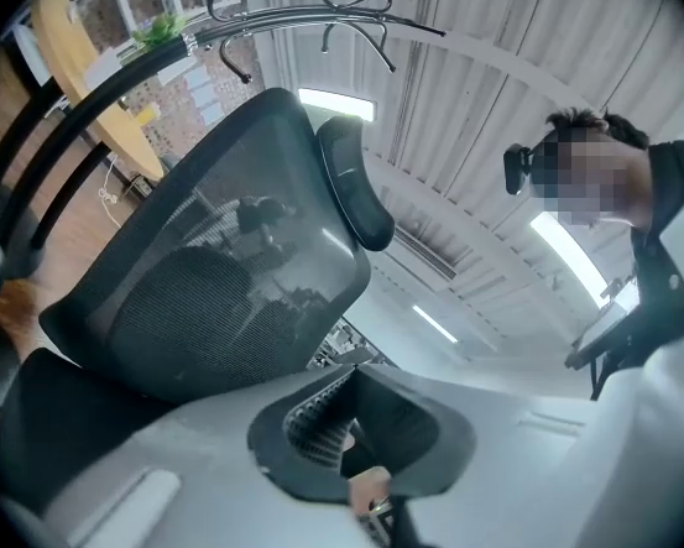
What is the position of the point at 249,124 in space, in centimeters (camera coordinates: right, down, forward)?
(-13.2, -20.8, 20.3)

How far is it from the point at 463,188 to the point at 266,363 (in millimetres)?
2298

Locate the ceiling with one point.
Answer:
(507, 71)

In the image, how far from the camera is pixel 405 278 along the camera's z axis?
11.220 ft

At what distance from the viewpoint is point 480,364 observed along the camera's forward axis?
2976 millimetres

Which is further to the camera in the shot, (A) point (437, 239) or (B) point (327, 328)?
(A) point (437, 239)

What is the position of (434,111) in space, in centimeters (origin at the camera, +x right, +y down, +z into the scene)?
(88.5, -156.8, 132.4)

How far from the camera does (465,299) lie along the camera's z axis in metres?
2.882

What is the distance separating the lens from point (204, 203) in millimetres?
197

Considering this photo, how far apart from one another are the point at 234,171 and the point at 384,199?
2836mm

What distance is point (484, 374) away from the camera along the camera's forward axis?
2718 mm

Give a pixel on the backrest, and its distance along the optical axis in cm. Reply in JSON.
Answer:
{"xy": [235, 257], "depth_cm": 24.7}

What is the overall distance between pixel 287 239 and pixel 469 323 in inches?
138.83

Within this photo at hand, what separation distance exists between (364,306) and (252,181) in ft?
13.079

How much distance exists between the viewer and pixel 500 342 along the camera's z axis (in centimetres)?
257.4

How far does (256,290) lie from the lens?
0.934 feet

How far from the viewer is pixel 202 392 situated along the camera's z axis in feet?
0.766

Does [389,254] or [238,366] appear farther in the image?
[389,254]

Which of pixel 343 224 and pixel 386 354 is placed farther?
pixel 386 354
